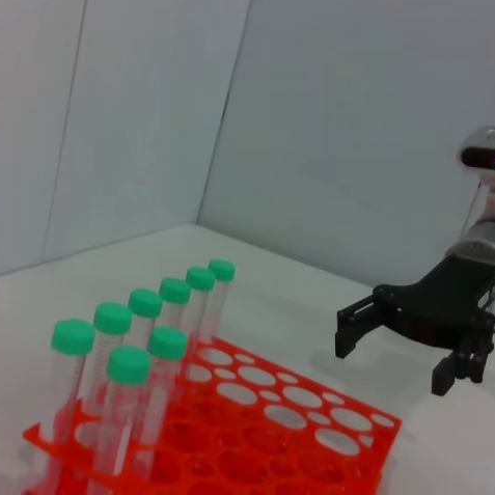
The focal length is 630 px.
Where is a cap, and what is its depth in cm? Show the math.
Position in the image: (128, 367)
Edge pixels: (109, 362), (148, 367)
Size in the image = sqrt((148 - 109)**2 + (367 - 362)**2) = 39 px
Physical size ~ 1.9 cm
Depth = focal length * physical size / size in the image = 630 * 1.9 / 39 = 30.7 cm
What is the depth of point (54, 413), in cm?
32.5
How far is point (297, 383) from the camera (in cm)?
46.1
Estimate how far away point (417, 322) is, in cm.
49.5
